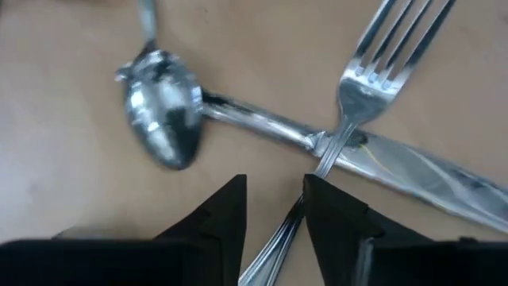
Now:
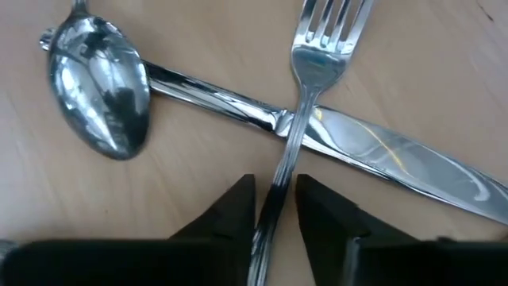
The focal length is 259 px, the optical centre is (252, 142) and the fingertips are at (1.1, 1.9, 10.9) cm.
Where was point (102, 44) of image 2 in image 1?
[166, 71]
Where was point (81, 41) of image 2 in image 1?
[150, 70]
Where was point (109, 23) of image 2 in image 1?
[173, 54]
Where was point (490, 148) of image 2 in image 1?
out of view
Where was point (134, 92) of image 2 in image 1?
[188, 110]
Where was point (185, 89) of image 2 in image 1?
[234, 111]
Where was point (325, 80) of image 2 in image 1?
[367, 112]
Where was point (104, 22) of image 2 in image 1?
[169, 54]
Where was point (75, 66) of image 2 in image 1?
[144, 88]
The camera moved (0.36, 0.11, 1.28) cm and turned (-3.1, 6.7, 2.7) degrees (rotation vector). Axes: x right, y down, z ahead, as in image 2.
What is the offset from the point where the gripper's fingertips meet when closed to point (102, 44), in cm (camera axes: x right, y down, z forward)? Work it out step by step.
Same point in image 1: (166, 71)
Lens distortion: small
With the camera's turn undone = (166, 71) rotated by (3.1, -6.7, -2.7) degrees = (125, 57)
Shift in x = 125 − 102 = 23 px
Pixels from centre = 125 − 252 = -127 px
Depth = (focal length × move right − pixels from centre × move ahead) / shift = (259 × 0.36 − (-127) × 1.28) / 23 = (93.24 − (-162.56)) / 23 = 255.8 / 23 = 11.1 cm
Right of the camera = (x − centre x) × depth / focal length = (102 − 252) × 11.1 / 259 = -6.4 cm
Down from the camera = (y − centre y) × depth / focal length = (44 − 142) × 11.1 / 259 = -4.2 cm
Offset = (right, down, depth) − fingertips = (-6.4, -4.2, 11.1) − (1.1, 1.9, 10.9) = (-7.5, -6.1, 0.2) cm
Between the fingers? no
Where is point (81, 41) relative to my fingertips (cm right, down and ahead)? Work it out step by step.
Same point in image 1: (150, 70)
Lens distortion: small
With the camera's turn undone = (150, 70) rotated by (3.1, -6.7, -2.7) degrees = (107, 56)
Shift in x = 107 − 81 = 26 px
Pixels from centre = 107 − 252 = -145 px
Depth = (focal length × move right − pixels from centre × move ahead) / shift = (259 × 0.36 − (-145) × 1.28) / 26 = (93.24 − (-185.6)) / 26 = 278.84 / 26 = 10.7 cm
Right of the camera = (x − centre x) × depth / focal length = (81 − 252) × 10.7 / 259 = -7.1 cm
Down from the camera = (y − centre y) × depth / focal length = (41 − 142) × 10.7 / 259 = -4.2 cm
Offset = (right, down, depth) − fingertips = (-7.1, -4.2, 10.7) − (1.1, 1.9, 10.9) = (-8.2, -6.1, -0.2) cm
Between the fingers? no
